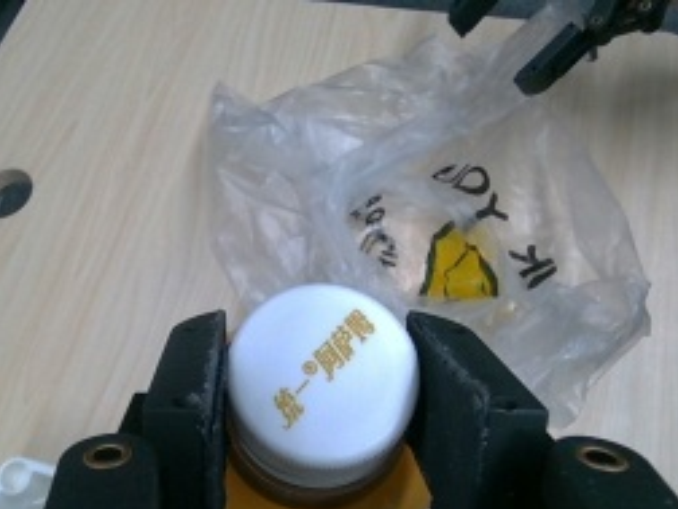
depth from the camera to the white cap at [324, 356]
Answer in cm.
I'd say 9.0 centimeters.

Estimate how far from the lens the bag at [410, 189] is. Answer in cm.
It's 41.4 centimeters away.

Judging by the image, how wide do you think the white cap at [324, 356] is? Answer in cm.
About 2.9 centimeters across.

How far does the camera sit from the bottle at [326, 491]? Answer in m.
It's 0.094 meters away.

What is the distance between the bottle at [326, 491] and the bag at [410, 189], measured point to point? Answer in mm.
Roughly 355 millimeters in a straight line.

